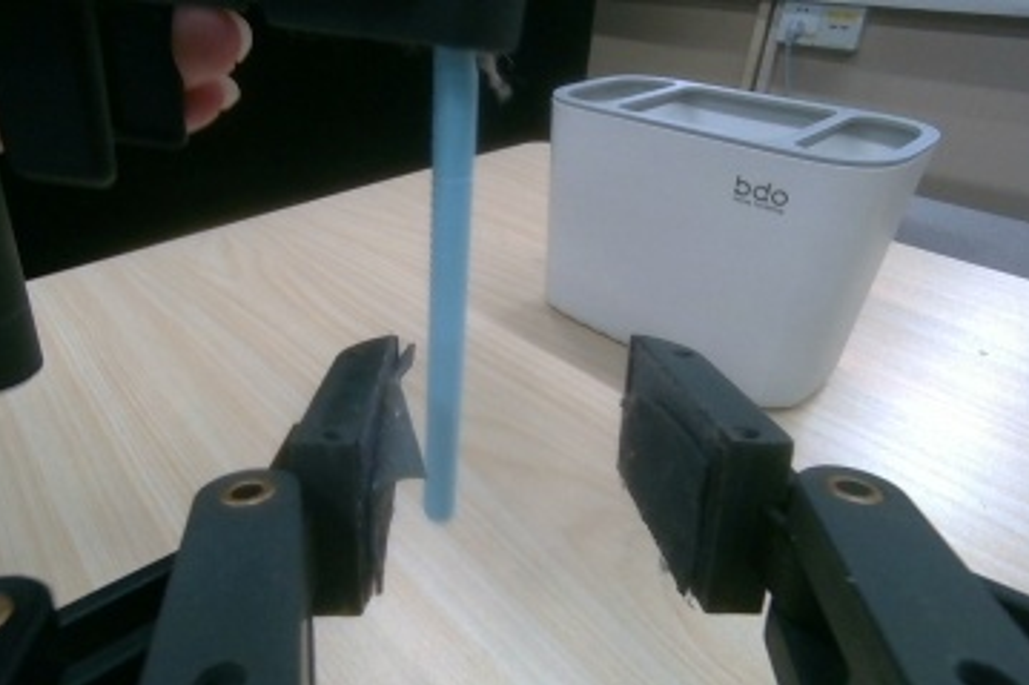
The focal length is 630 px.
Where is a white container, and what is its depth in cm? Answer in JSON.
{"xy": [729, 193], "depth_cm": 23.6}
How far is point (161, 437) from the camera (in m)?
0.261
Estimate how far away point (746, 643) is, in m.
0.185
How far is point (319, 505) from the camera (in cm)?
7.1
